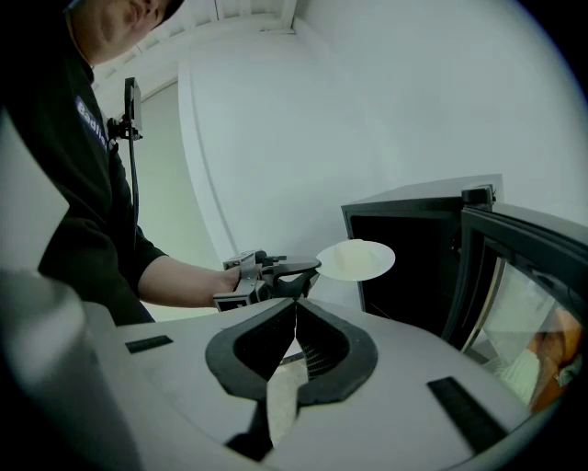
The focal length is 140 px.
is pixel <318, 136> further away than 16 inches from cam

Yes.

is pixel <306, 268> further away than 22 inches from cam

No.

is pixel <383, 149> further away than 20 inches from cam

Yes.

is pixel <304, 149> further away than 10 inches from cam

Yes.

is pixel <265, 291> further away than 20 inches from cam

No.

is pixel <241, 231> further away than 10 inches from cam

Yes.

